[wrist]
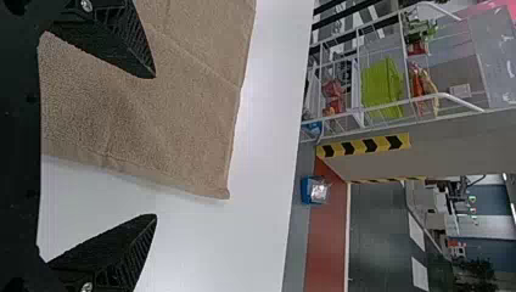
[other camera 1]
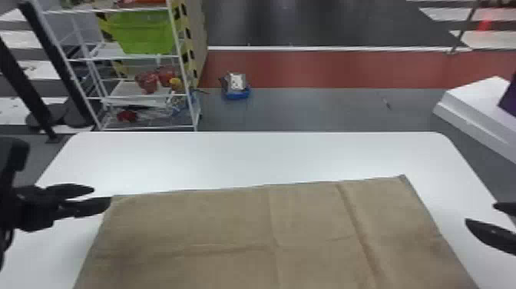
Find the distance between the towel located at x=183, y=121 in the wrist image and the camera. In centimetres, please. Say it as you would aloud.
Thirty-six centimetres.
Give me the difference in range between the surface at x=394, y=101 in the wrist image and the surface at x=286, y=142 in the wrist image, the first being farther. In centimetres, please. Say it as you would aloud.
Ninety-seven centimetres.
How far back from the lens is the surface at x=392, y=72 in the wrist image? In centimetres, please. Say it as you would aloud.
One hundred sixty-four centimetres.
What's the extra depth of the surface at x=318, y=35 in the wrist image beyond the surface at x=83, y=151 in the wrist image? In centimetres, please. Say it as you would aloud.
Two hundred seventy-one centimetres.
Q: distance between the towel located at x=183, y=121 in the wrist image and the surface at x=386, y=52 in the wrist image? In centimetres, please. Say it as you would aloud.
Two hundred nine centimetres.
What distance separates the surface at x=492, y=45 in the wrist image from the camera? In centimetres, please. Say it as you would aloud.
One hundred fifty-four centimetres.
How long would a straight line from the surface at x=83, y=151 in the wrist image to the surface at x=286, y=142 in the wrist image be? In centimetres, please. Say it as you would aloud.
Thirty-eight centimetres.
